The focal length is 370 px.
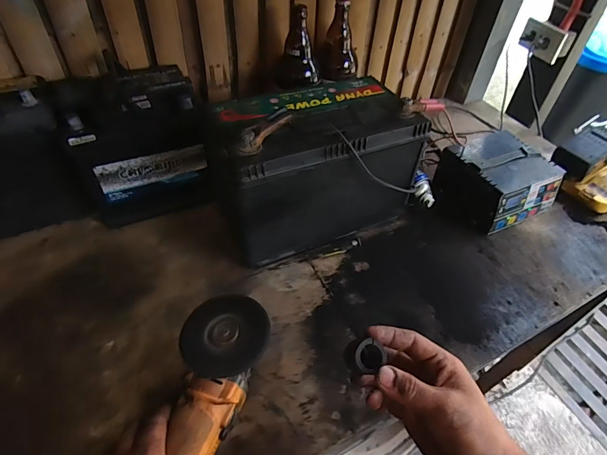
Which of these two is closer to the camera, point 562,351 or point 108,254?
point 108,254

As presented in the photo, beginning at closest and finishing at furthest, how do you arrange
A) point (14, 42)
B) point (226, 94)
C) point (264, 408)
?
point (264, 408) < point (14, 42) < point (226, 94)

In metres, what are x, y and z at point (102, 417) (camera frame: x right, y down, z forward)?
(-0.233, 0.221, 0.444)

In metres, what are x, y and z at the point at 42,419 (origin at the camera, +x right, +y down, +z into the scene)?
(-0.304, 0.224, 0.449)

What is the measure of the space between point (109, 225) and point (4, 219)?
143 mm

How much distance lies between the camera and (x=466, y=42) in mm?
948

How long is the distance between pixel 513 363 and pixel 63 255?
118.2 centimetres

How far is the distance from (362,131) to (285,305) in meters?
0.28

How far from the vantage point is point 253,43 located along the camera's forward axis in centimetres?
73.6

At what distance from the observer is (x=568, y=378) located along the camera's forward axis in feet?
4.24

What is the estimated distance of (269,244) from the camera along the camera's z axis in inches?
22.31

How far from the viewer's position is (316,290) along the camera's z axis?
1.880ft

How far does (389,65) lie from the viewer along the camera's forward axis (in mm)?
920

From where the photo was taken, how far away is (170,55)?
68.4 centimetres

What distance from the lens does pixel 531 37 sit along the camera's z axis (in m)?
0.91

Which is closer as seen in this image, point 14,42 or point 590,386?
point 14,42

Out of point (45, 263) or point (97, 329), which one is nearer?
point (97, 329)

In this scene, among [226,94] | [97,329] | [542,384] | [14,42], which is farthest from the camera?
[542,384]

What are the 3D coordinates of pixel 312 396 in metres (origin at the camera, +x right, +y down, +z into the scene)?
(0.012, 0.210, 0.459)

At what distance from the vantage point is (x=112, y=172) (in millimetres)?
586

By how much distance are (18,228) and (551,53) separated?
117.6 cm

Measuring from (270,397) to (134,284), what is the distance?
272 millimetres

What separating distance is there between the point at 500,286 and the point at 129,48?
2.416ft
